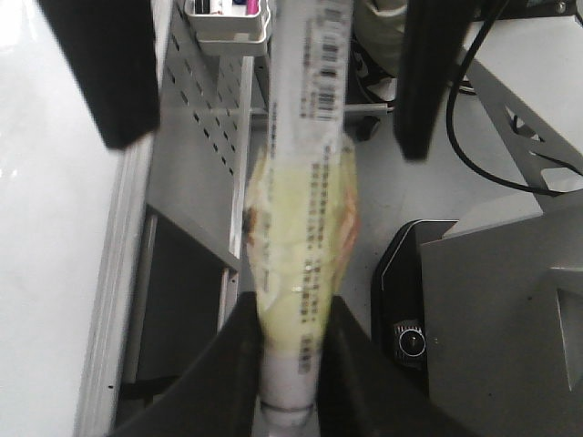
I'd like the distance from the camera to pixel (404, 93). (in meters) I'd say 0.089 m.
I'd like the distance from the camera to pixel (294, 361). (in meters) I'd say 0.099 m.
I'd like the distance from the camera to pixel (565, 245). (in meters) I'd say 0.482 m.
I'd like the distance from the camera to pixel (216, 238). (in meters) I'd say 0.588 m.
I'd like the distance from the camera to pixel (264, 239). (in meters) I'd say 0.096 m.
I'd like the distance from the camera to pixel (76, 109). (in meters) I'd say 0.267 m.
